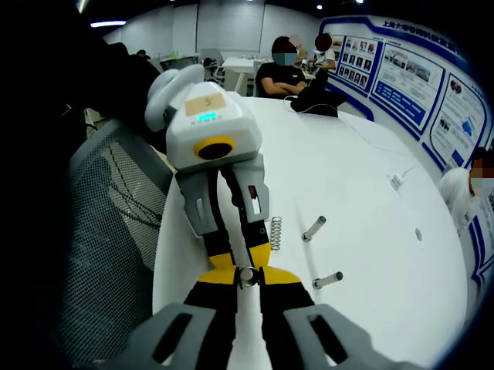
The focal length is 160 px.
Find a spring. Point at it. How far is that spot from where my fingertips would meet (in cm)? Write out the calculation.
Where the fingertips would meet: pixel (254, 264), depth ~ 12.5 cm
Spring: pixel (276, 220), depth ~ 24.6 cm
Ahead = object depth - fingertip depth = 24.6 - 12.5 = 12.1 cm
Right of the fingertips ~ 3.8 cm
Down from the fingertips ~ -1.6 cm
Straight-line distance = sqrt(ahead**2 + right**2 + down**2) = sqrt(12.1**2 + 3.8**2 + (-1.6)**2) = 12.8 cm
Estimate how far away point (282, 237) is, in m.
0.236
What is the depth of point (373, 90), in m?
1.642
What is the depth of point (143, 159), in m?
0.241
